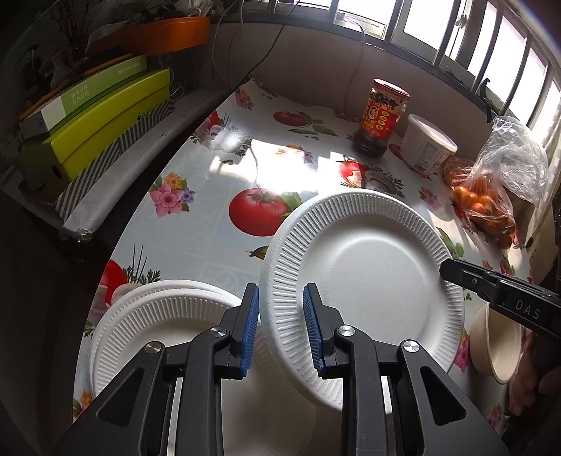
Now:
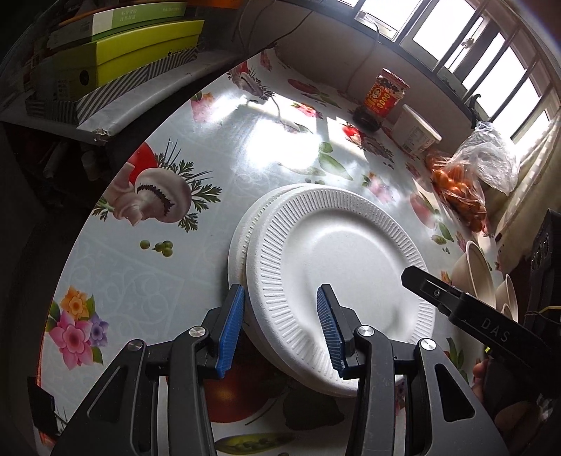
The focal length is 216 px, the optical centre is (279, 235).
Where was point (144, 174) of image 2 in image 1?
[117, 293]
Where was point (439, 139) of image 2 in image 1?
[454, 150]
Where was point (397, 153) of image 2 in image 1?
[408, 178]
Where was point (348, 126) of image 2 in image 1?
[346, 162]
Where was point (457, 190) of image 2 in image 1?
[481, 208]
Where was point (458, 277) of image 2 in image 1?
[475, 339]
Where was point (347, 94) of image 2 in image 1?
[346, 112]
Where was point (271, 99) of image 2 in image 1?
[249, 152]
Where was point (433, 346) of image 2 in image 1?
on the gripper
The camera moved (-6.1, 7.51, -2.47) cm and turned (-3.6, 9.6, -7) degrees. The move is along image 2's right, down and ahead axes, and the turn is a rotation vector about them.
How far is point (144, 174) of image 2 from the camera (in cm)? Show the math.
Same point in image 1: (117, 293)
Lens distortion: too large to triangulate
Depth ≈ 15.1 cm
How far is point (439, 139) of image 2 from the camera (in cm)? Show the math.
Same point in image 1: (454, 150)
Lens distortion: too large to triangulate
Depth ≈ 34.5 cm
